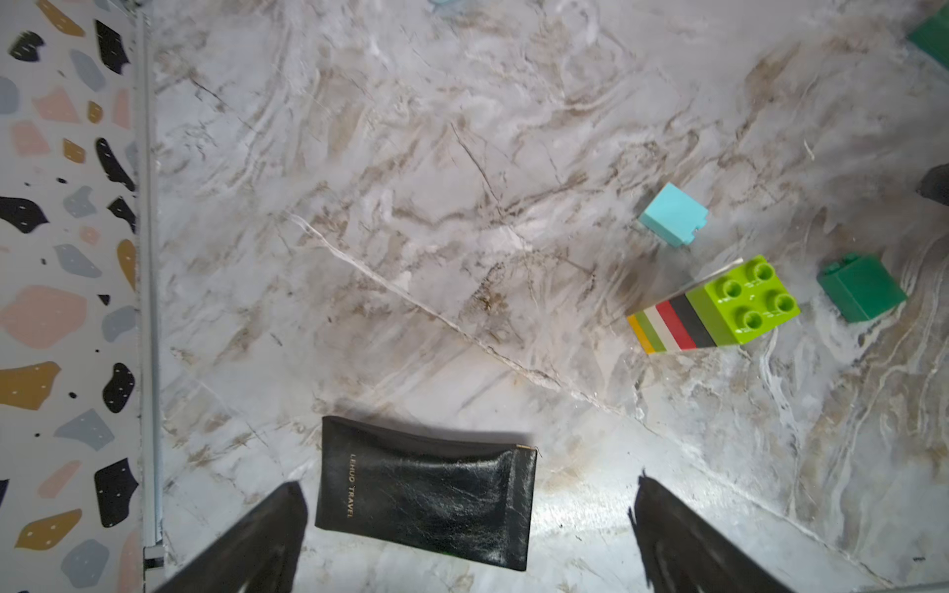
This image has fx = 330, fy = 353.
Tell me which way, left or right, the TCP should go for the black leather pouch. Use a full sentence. With the gripper as reference, the black leather pouch sits to the left.
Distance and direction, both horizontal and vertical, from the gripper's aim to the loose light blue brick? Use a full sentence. You point straight at the loose light blue brick after moving 0.169 metres to the right and 0.029 metres up.
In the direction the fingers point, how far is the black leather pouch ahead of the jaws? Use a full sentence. The approach-axis offset between the TCP and the black leather pouch is 0.110 metres.
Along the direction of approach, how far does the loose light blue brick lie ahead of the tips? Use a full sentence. The along-axis distance from the fingertips to the loose light blue brick works out to 0.217 metres.
